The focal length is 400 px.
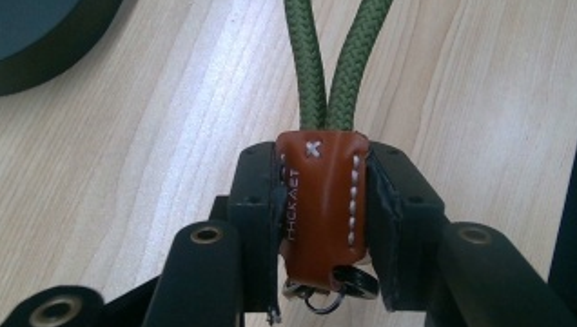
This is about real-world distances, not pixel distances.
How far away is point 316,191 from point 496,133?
165mm

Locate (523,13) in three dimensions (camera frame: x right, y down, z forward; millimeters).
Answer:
(138, -88, 232)

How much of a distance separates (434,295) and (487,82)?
18.1 centimetres

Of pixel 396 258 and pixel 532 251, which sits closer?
pixel 396 258

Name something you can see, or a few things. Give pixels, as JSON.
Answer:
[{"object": "metal ring", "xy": [329, 293]}]

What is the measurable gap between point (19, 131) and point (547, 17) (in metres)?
0.299

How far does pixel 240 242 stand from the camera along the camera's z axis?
0.081 meters

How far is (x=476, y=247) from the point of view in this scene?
0.235 feet

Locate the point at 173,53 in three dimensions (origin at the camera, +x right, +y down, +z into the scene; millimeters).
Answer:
(-62, -59, 216)

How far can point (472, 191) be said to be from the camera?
209 mm

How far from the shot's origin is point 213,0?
223mm

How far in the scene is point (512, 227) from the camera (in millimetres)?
205

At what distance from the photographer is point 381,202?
0.086 m

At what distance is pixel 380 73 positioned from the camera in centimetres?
22.0

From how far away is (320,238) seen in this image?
0.093 metres

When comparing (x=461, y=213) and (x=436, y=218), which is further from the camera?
(x=461, y=213)

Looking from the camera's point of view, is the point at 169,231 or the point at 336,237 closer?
the point at 336,237
